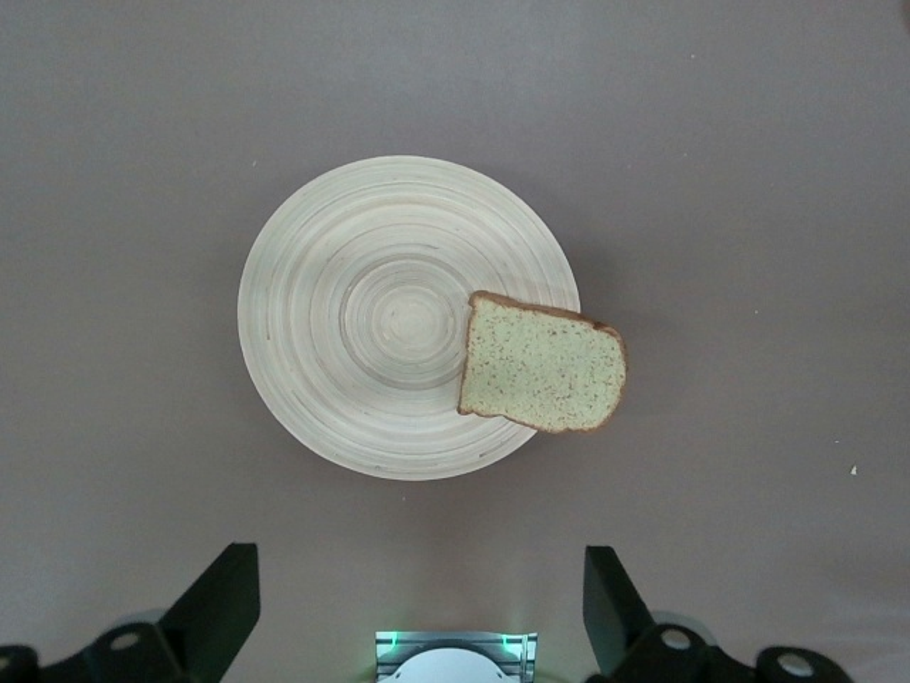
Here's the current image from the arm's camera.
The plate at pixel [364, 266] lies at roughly 19.4 inches from the camera.
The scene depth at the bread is 19.0 inches.
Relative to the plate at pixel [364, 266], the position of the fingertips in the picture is lower.
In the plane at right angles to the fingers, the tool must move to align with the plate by 2.9 inches left and 4.1 inches up.
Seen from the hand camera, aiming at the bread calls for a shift up.
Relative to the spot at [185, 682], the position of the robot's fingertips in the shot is higher.
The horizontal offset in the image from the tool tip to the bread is 3.3 inches right.
